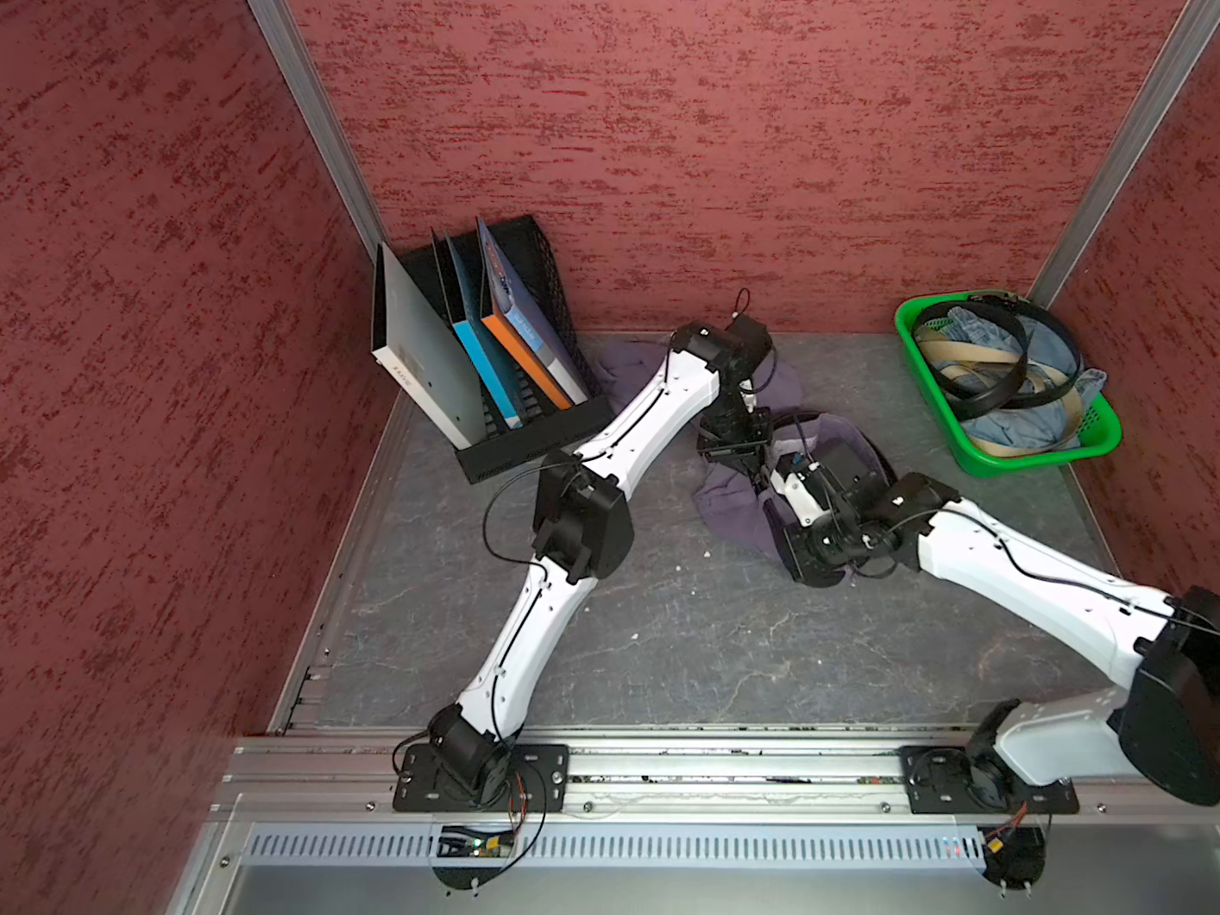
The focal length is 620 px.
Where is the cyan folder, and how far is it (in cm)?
(465, 313), 82.2 cm
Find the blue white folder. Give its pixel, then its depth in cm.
(531, 312), 110.0 cm
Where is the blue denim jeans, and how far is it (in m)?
(1034, 362), 1.033 m
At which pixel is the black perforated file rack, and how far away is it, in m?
(518, 362), 0.914 m
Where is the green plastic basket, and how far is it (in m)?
(1005, 388), 0.977 m
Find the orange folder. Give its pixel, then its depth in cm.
(514, 350), 89.4 cm
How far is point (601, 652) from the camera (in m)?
0.852
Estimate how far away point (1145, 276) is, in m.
0.929
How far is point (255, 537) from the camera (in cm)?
80.6
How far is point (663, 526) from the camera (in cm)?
97.1
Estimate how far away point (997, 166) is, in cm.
98.7
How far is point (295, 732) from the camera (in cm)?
81.5
